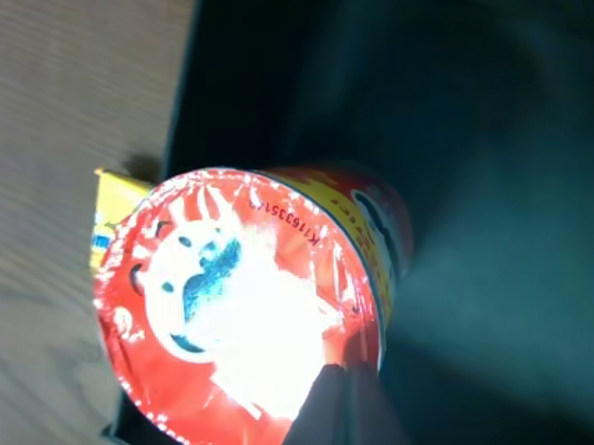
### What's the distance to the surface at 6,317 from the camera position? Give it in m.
0.288 meters

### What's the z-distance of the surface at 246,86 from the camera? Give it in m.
0.157 meters

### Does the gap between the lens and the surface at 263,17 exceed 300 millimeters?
no

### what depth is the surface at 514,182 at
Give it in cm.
16.8 centimeters

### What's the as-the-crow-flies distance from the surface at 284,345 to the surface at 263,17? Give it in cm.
10.7 centimeters

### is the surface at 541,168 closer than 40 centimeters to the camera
yes

